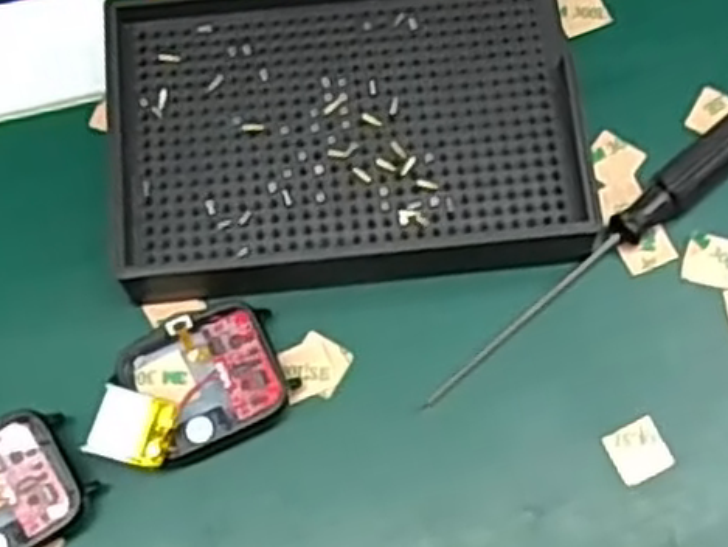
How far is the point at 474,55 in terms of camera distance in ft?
1.069

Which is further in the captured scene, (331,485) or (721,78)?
(721,78)

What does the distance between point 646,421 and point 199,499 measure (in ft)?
0.419

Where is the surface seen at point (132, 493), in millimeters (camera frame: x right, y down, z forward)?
(-65, 62, 299)

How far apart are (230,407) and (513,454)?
0.081 m

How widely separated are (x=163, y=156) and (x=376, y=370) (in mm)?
89

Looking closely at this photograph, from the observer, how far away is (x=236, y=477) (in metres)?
0.300

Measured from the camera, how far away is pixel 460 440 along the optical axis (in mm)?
302

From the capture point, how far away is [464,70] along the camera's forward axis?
324 millimetres

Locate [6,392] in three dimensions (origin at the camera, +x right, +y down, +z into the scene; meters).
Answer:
(-0.106, 0.036, 0.319)

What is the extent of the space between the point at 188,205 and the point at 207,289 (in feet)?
0.083

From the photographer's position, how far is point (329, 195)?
312 mm

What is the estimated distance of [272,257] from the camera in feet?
1.011

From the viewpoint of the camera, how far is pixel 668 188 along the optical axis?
12.26 inches

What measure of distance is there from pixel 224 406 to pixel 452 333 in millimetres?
70

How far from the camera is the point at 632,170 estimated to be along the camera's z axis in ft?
1.064

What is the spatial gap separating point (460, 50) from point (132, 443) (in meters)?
0.151

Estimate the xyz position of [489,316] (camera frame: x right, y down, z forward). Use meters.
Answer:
(0.037, 0.013, 0.316)

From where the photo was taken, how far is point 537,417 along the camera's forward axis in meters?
0.303
